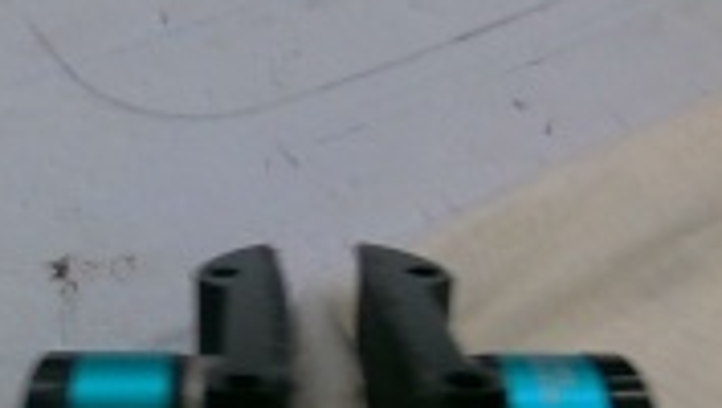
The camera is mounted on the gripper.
Need to know if pixel (55, 328) is further from the camera than pixel (442, 14). -> no
If you measured straight from pixel (442, 14) to pixel (499, 30) with a ruler, what would you get (millimeters)? -> ~11 mm
How far back from the lens is pixel (662, 214) (millimeters)? -> ~155 mm
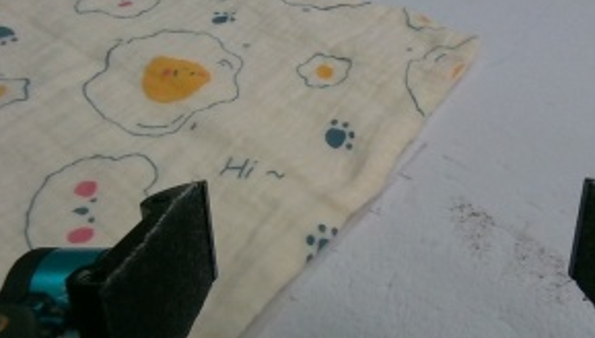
Need to know if pixel (297, 289) is further from the camera than pixel (155, 79). -> no
If you measured straight from the white mat @ (577, 73) to pixel (526, 194) with a ruler, what would you get (millimeters)? -> ~105 mm
How far back from the lens is the white mat @ (577, 73) (millimeters)? -> ~233 mm
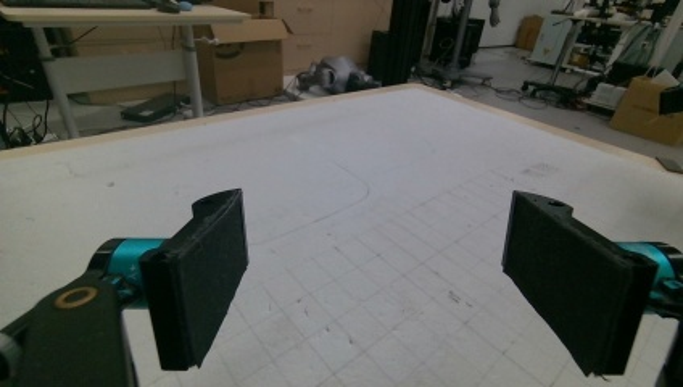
Need to know if the white gridded mat @ (363, 176) is further from the camera than pixel (137, 112). -> no
If you measured straight from the white gridded mat @ (363, 176) to pixel (171, 41) with a ruler, what would you get (millimeters)? -> ~1915 mm
How far back from the lens is pixel (448, 210) (millimeters)? -> ~303 mm
